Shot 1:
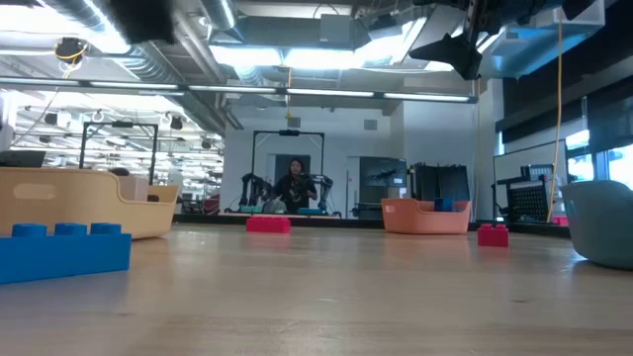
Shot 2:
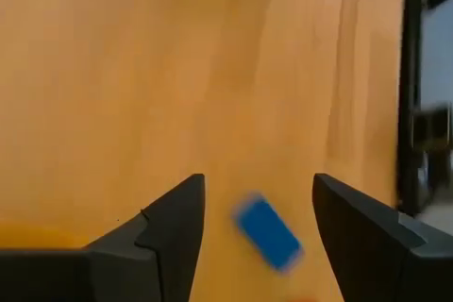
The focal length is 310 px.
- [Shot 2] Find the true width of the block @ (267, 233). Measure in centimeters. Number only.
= 3.6
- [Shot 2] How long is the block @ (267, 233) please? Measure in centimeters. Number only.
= 7.4
